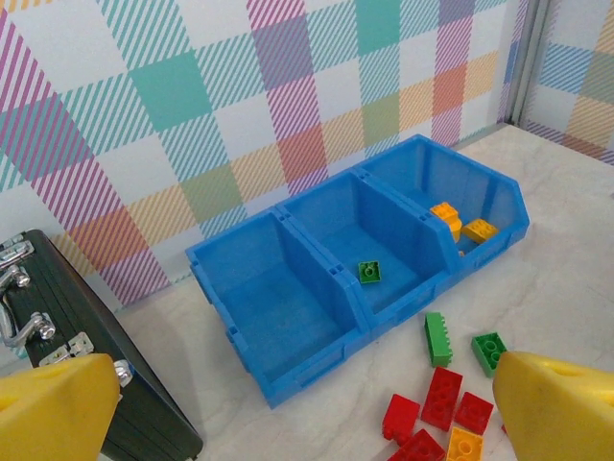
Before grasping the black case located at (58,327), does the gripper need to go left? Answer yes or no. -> Yes.
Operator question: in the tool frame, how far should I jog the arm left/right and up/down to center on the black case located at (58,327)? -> 22.4 cm left, then 15.7 cm down.
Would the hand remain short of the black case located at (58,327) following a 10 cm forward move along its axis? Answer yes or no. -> Yes.
